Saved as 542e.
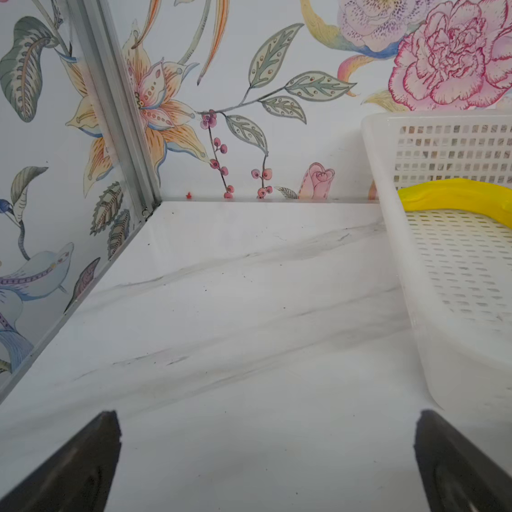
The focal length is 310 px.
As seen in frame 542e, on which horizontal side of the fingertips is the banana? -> right
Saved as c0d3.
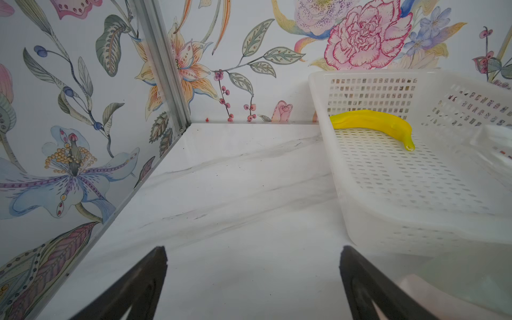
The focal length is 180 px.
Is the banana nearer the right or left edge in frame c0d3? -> right
